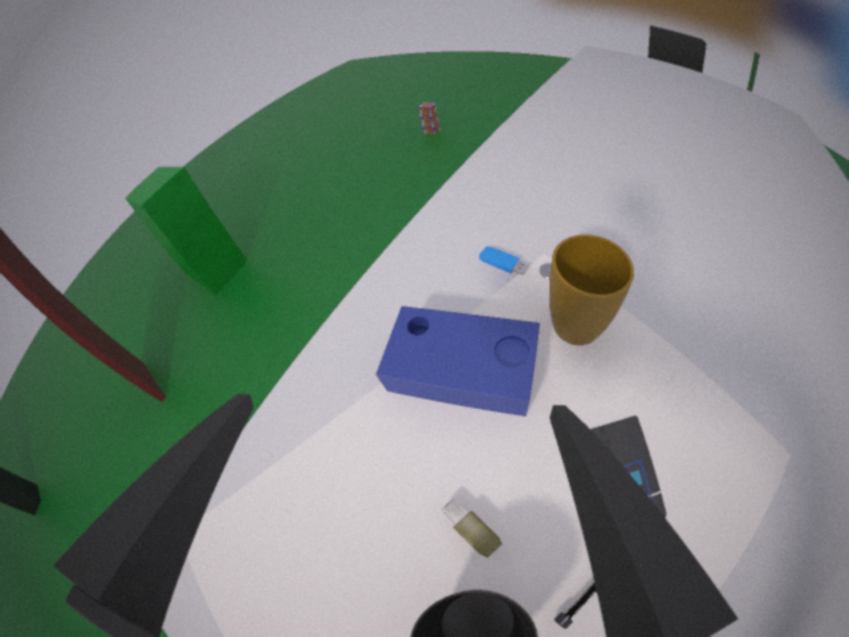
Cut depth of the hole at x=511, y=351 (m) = 0.004
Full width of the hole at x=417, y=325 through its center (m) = 0.018
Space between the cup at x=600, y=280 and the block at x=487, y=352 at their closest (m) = 0.014
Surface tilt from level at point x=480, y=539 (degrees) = 0
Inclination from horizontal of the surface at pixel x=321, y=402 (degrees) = 0
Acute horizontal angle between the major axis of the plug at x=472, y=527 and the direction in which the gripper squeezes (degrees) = 47
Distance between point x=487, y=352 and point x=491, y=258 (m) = 0.123
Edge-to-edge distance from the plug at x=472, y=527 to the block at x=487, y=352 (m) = 0.073
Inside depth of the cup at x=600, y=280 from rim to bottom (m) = 0.072
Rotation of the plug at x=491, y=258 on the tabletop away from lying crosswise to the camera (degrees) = 38
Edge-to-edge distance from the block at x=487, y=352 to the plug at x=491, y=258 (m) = 0.073
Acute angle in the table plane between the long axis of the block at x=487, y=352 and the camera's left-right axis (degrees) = 16
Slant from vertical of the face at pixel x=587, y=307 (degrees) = 1
